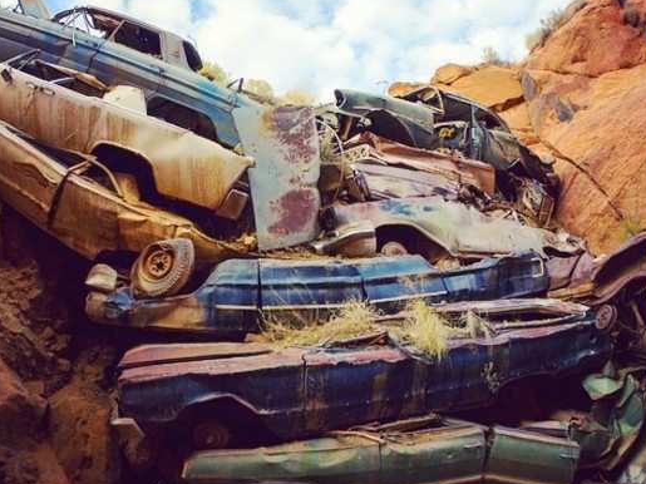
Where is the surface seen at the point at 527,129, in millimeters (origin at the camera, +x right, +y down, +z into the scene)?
(4431, -2433, 15983)

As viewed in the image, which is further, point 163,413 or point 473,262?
point 473,262

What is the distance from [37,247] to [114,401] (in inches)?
83.0

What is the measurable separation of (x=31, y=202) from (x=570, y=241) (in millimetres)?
7197

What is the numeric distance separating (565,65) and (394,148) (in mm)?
7249

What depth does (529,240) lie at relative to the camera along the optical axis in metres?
9.91

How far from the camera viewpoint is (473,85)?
18.0 meters

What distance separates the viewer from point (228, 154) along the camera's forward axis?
811 cm

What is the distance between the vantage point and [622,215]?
11113 mm

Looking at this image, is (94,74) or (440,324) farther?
(94,74)

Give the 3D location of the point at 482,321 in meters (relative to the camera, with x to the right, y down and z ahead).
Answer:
(1.54, 0.77, 7.17)

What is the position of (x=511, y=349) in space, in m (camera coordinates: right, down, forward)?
(1.79, 1.02, 7.05)

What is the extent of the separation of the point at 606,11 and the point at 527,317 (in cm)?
1148

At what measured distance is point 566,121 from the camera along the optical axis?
15.0 meters

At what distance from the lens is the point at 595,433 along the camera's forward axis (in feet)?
23.8

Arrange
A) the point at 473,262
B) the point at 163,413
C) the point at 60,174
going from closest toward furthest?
the point at 163,413 → the point at 60,174 → the point at 473,262

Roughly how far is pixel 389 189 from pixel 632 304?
3520mm

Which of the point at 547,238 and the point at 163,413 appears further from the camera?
the point at 547,238

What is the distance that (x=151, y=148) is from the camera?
801 centimetres

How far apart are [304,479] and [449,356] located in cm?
173

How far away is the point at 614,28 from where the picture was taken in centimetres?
1606

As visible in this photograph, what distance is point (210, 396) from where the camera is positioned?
6.17 metres

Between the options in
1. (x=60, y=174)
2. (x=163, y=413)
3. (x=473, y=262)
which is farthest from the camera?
(x=473, y=262)
